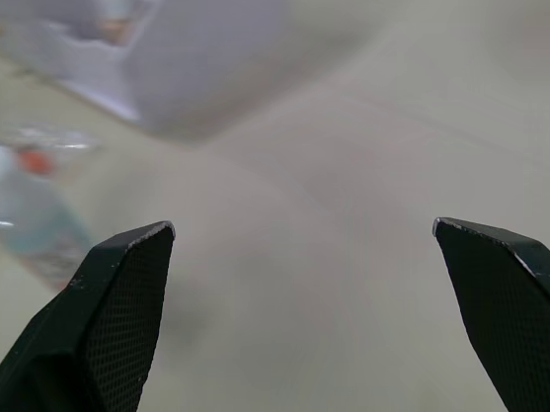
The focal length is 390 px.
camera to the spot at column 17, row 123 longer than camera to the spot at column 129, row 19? yes
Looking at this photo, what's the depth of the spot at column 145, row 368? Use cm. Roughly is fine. 8 centimetres
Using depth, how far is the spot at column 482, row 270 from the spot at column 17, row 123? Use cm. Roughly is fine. 36 centimetres
